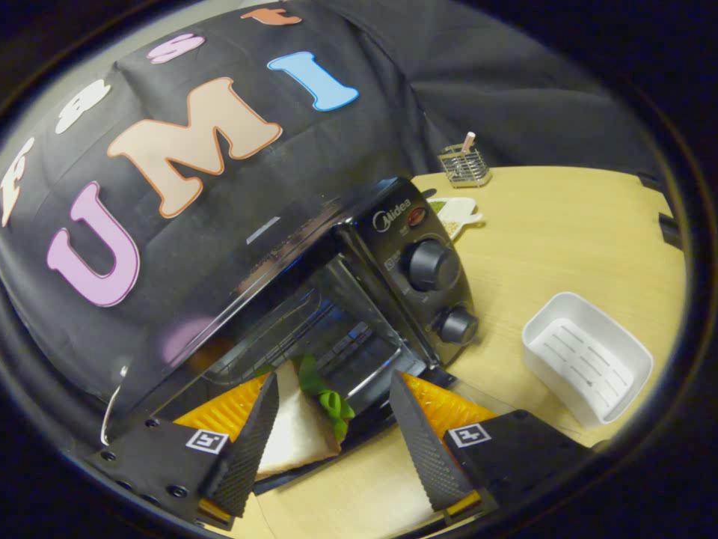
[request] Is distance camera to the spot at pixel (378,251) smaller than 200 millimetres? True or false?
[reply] true
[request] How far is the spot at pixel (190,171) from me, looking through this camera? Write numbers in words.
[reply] four hundred twenty-one millimetres
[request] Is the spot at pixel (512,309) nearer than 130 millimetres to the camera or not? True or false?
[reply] false
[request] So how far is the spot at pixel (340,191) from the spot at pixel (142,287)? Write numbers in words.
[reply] five hundred eighty-seven millimetres
